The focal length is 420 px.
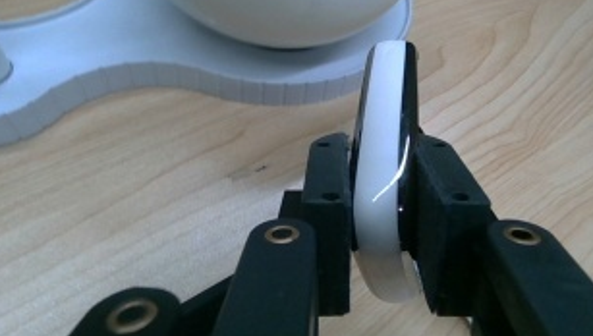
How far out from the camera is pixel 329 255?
0.265ft

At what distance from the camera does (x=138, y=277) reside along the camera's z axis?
0.608 feet

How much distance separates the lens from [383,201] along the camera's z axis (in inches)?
3.51

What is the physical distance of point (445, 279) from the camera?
0.257ft

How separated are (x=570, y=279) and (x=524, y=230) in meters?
0.01

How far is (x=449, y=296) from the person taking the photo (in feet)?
0.26

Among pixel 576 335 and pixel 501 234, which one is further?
pixel 501 234

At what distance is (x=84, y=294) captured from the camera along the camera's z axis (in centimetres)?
18.1

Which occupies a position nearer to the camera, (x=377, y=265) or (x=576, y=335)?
(x=576, y=335)

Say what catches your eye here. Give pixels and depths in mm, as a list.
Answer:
- flat white disc (385, 174): 91 mm

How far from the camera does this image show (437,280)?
3.13 inches

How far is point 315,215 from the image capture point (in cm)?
7.8

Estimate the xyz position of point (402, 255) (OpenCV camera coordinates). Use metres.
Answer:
(0.024, 0.019, 0.092)

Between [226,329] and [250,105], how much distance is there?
0.641 feet

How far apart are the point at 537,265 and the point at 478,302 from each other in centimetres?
1.7

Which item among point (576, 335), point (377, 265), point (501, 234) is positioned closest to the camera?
point (576, 335)

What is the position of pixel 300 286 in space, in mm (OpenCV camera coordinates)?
(1, 17, 61)
